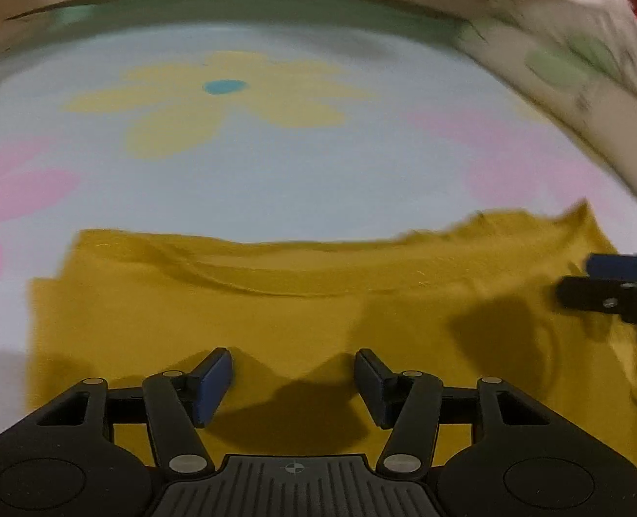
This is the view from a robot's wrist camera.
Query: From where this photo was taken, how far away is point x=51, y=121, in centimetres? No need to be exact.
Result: 26 cm
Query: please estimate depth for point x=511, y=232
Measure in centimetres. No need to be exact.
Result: 24 cm
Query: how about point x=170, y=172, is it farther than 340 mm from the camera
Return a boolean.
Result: false
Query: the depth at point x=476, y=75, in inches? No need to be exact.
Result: 21 in
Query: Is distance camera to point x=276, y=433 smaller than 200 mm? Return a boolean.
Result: true
